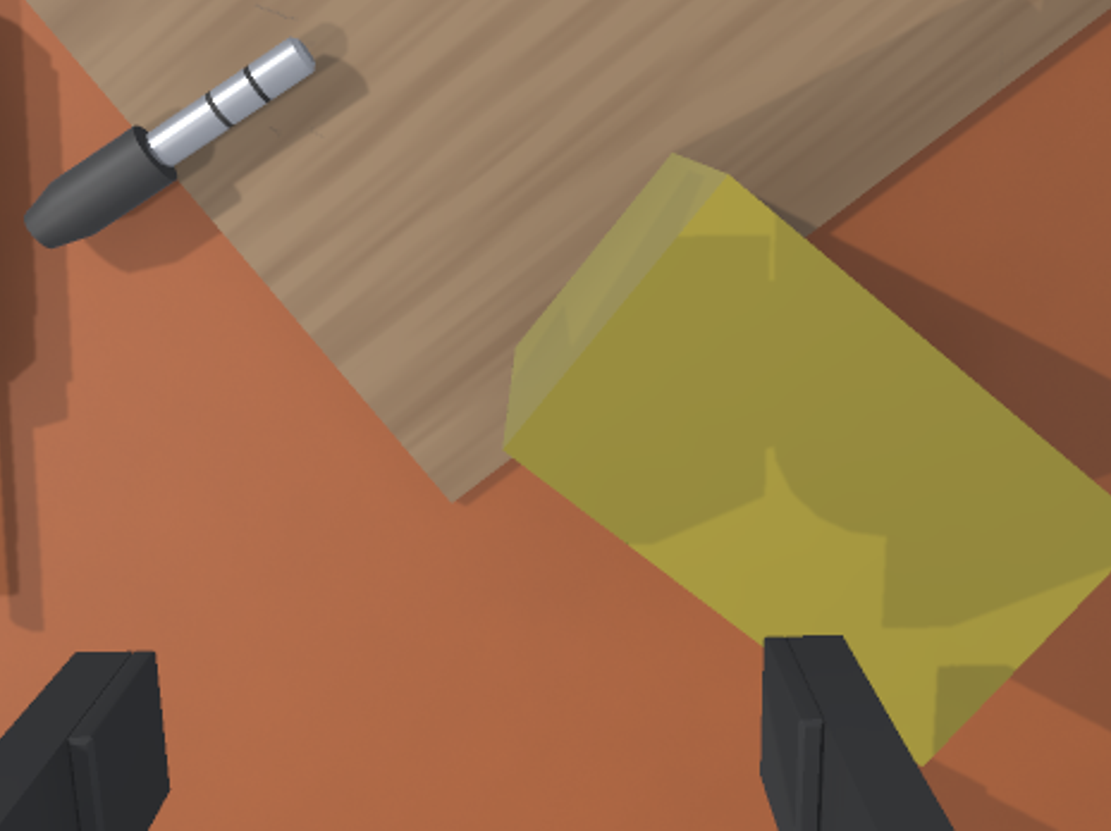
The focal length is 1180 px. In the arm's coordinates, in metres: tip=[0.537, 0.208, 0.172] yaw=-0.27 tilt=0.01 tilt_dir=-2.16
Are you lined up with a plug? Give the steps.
Plug: pixel (158, 151)
Where the gripper would land: (496, 474)
Gap right in the picture ≈ -0.052 m
Gap up in the picture ≈ 0.058 m
Picture right, in the arm's axes = (cos(yaw), sin(yaw)) = (cos(-0.27), sin(-0.27)) = (0.964, -0.267)
Picture up, in the arm's axes = (-sin(yaw), cos(yaw)) = (0.267, 0.964)
Move = gap right × picture right + gap up × picture up = -0.052 × (0.964, -0.267) + 0.058 × (0.267, 0.964) = (-0.035, 0.070) m
Target = tip + move = (0.537, 0.208) + (-0.035, 0.070) = (0.502, 0.278) m
Length of the move = √((-0.035)² + 0.070²) = 0.078 m
Lined up (within 0.02 m)? 0.078 ≥ 0.02, so no
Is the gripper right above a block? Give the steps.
Block: pixel (803, 454)
Where the gripper would land: (496, 474)
Gap right in the picture ≈ 0.042 m
Gap up in the picture ≈ 0.022 m
Picture right, in the arm's axes = (cos(yaw), sin(yaw)) = (cos(-0.27), sin(-0.27)) = (0.964, -0.267)
Picture up, in the arm's axes = (-sin(yaw), cos(yaw)) = (0.267, 0.964)
Move = gap right × picture right + gap up × picture up = 0.042 × (0.964, -0.267) + 0.022 × (0.267, 0.964) = (0.046, 0.010) m
Target = tip + move = (0.537, 0.208) + (0.046, 0.010) = (0.583, 0.218) m
Length of the move = √(0.046² + 0.010²) = 0.047 m
Lined up (within 0.02 m)? 0.047 ≥ 0.02, so no
